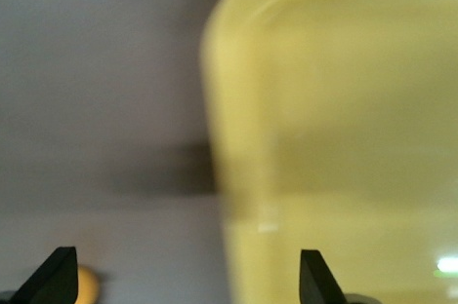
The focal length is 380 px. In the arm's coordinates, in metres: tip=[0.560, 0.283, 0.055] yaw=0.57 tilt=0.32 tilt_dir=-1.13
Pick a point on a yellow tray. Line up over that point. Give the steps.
Yellow tray: at (366, 65)
Going straight down, the gripper lands at: (202, 184)
Offset right in the picture ~ 0.081 m
Offset up in the picture ~ 0.071 m
Picture right, in the arm's axes = (cos(yaw), sin(yaw)) = (cos(0.57), sin(0.57)) = (0.842, 0.540)
Picture up, in the arm's axes = (-sin(yaw), cos(yaw)) = (-0.540, 0.842)
Move = offset right * picture right + offset up * picture up = 0.081 * (0.842, 0.540) + 0.071 * (-0.540, 0.842) = (0.030, 0.104) m
Target = tip + move = (0.560, 0.283) + (0.030, 0.104) = (0.590, 0.387) m
Distance to move = sqrt(0.030**2 + 0.104**2) = 0.108 m
Lined up to begin with (within 0.02 m)? 0.108 >= 0.02, so no
